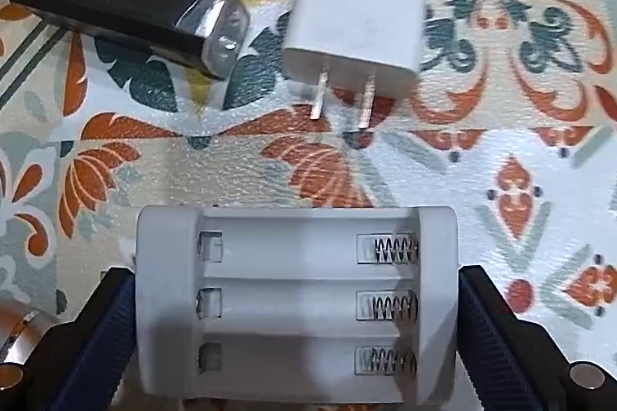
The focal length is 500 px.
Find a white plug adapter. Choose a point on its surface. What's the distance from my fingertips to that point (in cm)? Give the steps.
Where the fingertips would meet: at (299, 283), depth ~ 12.9 cm
White plug adapter: at (357, 15), depth ~ 12.8 cm
Forward = object depth - fingertip depth = 12.8 - 12.9 = -0.1 cm
Right of the fingertips ~ 1.5 cm
Down from the fingertips ~ -7.0 cm
Distance = sqrt(forward**2 + right**2 + down**2) = sqrt((-0.1)**2 + 1.5**2 + (-7.0)**2) = 7.2 cm
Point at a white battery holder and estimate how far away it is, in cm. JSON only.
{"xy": [317, 306], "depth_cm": 11.2}
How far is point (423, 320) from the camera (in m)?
0.103
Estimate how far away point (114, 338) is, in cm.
9.4
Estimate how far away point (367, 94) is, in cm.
13.9
